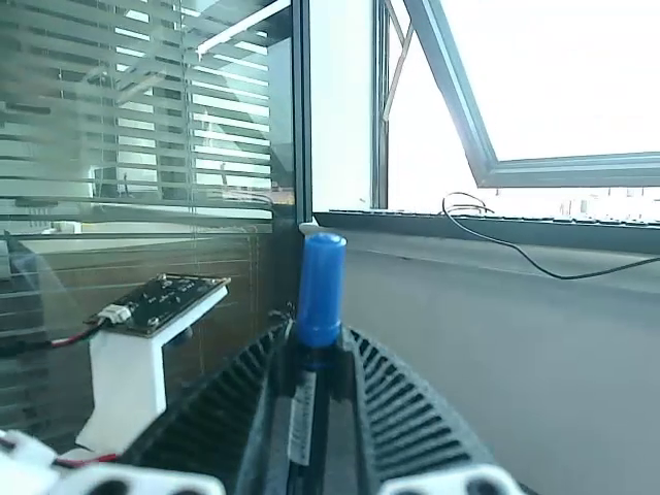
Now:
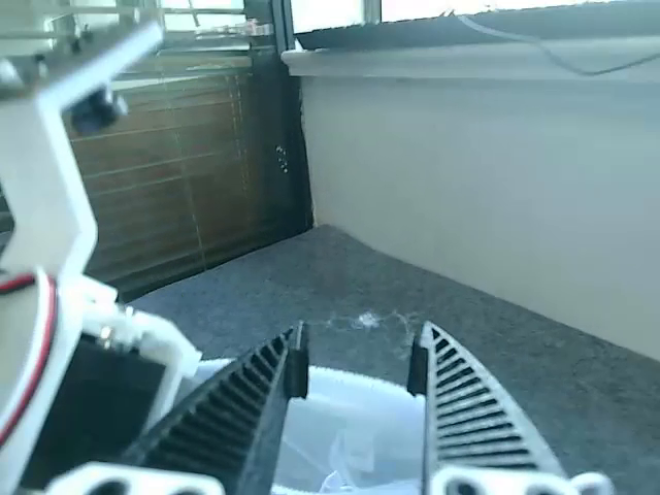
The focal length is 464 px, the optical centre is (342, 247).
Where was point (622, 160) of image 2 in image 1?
[593, 351]
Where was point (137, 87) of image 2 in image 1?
[170, 242]
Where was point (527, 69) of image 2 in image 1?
[507, 265]
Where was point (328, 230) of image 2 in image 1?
hidden
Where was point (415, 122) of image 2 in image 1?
[412, 294]
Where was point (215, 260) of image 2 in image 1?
hidden
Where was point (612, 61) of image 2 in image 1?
[576, 268]
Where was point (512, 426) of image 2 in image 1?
on the gripper
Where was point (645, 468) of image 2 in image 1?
out of view
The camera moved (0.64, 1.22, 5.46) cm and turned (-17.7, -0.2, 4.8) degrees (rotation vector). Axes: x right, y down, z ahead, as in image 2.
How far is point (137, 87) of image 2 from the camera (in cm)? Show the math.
Same point in image 1: (170, 242)
Lens distortion: small
Corrected for the turn = (170, 242) rotated by (17.7, 0.2, -4.8) degrees = (158, 109)
Shift in y = 109 - 87 = 22 px
Pixels from centre = 109 - 247 = -138 px
Depth = (focal length × move down - pixels from centre × move ahead) / shift = (464 × 1.22 - (-138) × 5.46) / 22 = (566.08 - (-753.48)) / 22 = 1319.56 / 22 = 60.0 cm
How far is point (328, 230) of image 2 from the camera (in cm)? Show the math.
Same point in image 1: hidden, so can't triangulate
Estimated depth ≈ 73.9 cm
